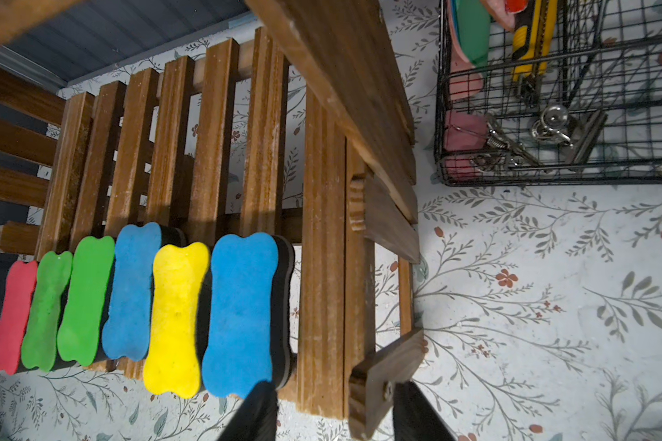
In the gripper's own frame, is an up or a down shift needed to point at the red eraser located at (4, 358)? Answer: down
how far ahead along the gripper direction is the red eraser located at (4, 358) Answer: 8.4 centimetres
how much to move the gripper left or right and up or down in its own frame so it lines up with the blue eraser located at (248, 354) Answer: 4.1 centimetres left / 2.3 centimetres down
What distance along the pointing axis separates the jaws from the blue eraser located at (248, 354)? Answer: 3.6 centimetres
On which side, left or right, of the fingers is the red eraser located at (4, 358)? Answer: left
